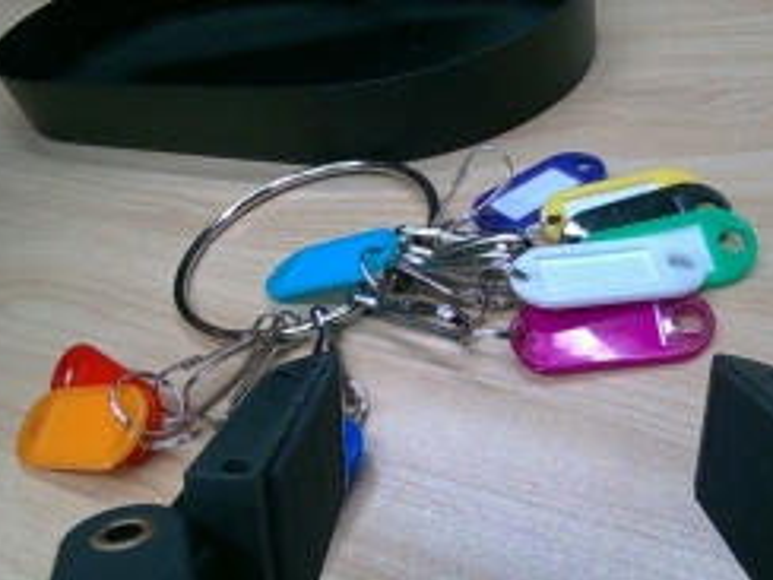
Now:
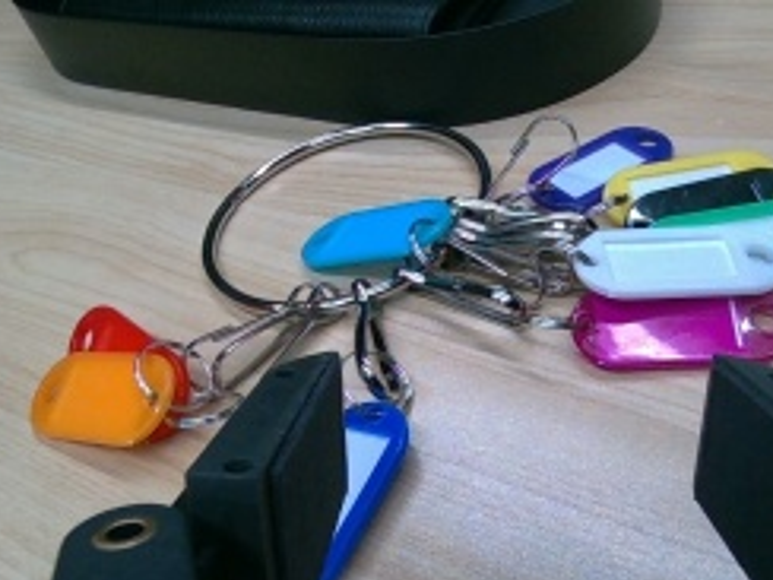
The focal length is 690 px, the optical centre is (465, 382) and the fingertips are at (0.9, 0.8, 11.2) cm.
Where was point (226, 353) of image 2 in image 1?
[195, 380]
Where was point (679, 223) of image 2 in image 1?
[608, 237]
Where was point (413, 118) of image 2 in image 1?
[367, 156]
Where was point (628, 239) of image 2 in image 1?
[560, 254]
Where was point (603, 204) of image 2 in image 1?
[539, 224]
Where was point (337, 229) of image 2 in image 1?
[296, 262]
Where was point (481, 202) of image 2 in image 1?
[427, 229]
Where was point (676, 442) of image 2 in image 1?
[607, 435]
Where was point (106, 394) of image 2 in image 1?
[84, 424]
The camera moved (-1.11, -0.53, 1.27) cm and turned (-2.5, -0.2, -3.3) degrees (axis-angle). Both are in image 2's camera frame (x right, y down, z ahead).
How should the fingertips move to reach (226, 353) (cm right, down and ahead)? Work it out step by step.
Same point in image 1: (195, 380)
Lens distortion: small
Corrected for the turn = (195, 380) rotated by (2.5, 0.2, 3.3) degrees = (199, 334)
Shift in x = 199 - 226 = -27 px
Pixels from centre = 199 - 465 = -266 px
Depth = (focal length · move right - pixels from centre · move ahead) / shift = (690 · (-1.11) - (-266) · 1.27) / (-27) = (-765.9 - (-337.82)) / (-27) = -428.08 / (-27) = 15.9 cm
Right of the camera = (x - centre x) · depth / focal length = (226 - 465) · 15.9 / 690 = -5.5 cm
Down from the camera = (y - centre y) · depth / focal length = (353 - 382) · 15.9 / 690 = -0.7 cm
From the fingertips = (right, down, depth) - fingertips = (-5.5, -0.7, 15.9) - (0.9, 0.8, 11.2) = (-6.4, -1.5, 4.7) cm
Would the fingertips close on that exact spot? no
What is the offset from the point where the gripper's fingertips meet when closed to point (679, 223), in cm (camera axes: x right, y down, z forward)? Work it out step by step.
Same point in image 1: (608, 237)
Lens distortion: small
Corrected for the turn = (608, 237) rotated by (2.5, 0.2, 3.3) degrees = (621, 214)
Shift in x = 621 - 679 = -58 px
Pixels from centre = 621 - 465 = 156 px
Depth = (focal length · move right - pixels from centre · move ahead) / shift = (690 · (-1.11) - 156 · 1.27) / (-58) = (-765.9 - 198.12) / (-58) = -964.02 / (-58) = 16.6 cm
Right of the camera = (x - centre x) · depth / focal length = (679 - 465) · 16.6 / 690 = 5.1 cm
Down from the camera = (y - centre y) · depth / focal length = (223 - 382) · 16.6 / 690 = -3.8 cm
From the fingertips = (right, down, depth) - fingertips = (5.1, -3.8, 16.6) - (0.9, 0.8, 11.2) = (4.2, -4.6, 5.4) cm
Would the fingertips close on that exact spot? no
